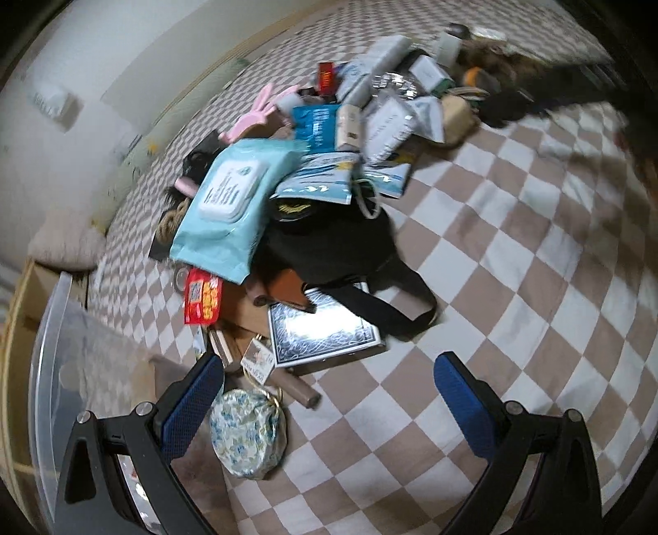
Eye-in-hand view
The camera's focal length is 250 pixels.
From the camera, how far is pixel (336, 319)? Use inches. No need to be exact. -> 8 inches
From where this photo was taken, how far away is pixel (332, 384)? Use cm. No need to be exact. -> 19 centimetres
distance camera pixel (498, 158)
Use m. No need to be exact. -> 0.19 metres
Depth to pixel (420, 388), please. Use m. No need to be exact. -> 0.16 metres
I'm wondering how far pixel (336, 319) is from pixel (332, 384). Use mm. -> 54 millimetres
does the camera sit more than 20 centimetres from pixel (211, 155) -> yes
